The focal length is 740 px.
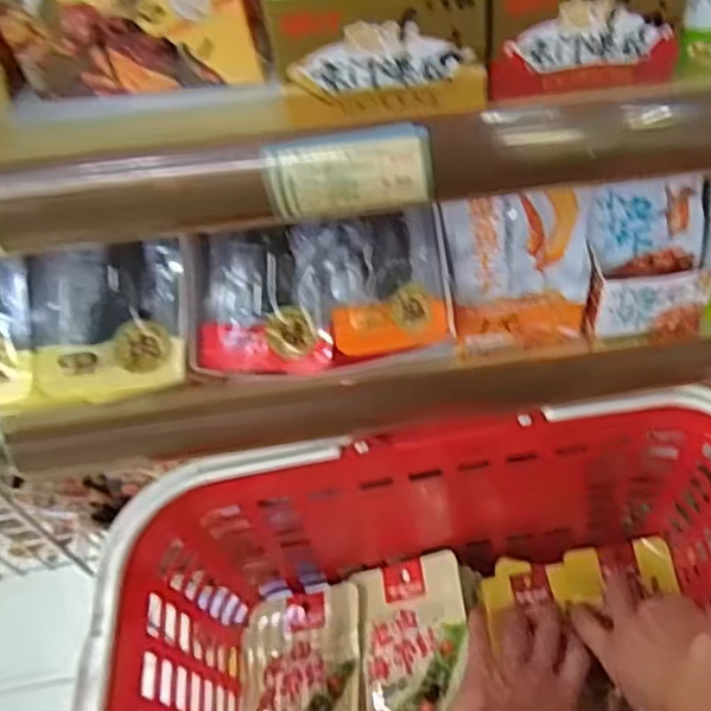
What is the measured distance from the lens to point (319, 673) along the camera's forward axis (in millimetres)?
629

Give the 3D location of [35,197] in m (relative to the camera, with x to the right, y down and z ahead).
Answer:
(-0.129, -0.067, 0.326)

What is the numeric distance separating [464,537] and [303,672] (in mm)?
161

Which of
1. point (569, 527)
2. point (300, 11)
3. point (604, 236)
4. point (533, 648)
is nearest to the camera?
point (300, 11)

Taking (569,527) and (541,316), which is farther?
(569,527)

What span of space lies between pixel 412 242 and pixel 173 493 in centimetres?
22.7

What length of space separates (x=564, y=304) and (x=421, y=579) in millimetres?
313

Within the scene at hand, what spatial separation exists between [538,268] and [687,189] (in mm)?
96

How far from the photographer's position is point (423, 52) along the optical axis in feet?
0.900

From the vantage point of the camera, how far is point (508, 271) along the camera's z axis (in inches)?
16.04

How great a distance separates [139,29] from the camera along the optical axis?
0.987ft

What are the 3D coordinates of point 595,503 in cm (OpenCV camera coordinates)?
(21.2, 12.8, 64.2)

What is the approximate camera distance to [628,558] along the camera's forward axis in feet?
2.139

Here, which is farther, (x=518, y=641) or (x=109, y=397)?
(x=518, y=641)

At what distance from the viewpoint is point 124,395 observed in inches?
16.59

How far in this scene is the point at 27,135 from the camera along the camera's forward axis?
0.322 meters

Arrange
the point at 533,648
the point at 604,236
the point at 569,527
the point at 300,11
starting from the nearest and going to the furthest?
the point at 300,11, the point at 604,236, the point at 533,648, the point at 569,527

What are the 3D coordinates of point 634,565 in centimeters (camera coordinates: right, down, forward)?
(24.8, 18.3, 64.8)

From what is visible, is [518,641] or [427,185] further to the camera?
[518,641]

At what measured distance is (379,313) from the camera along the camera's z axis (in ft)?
1.351

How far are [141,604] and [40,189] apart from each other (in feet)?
0.950

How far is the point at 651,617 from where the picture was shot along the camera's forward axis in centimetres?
52.8

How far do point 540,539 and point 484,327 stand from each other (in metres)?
0.297
